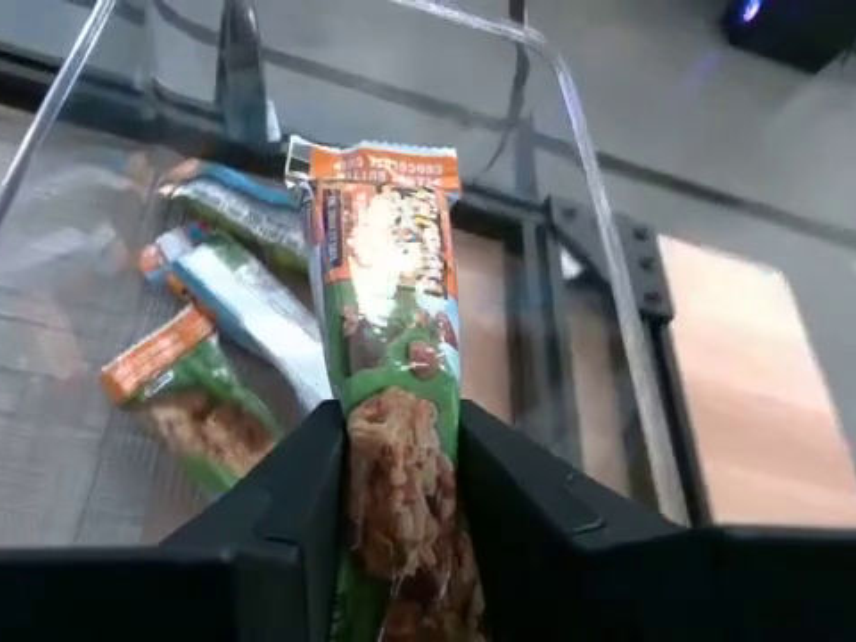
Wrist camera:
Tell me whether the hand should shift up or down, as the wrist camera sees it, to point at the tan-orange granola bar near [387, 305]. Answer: up
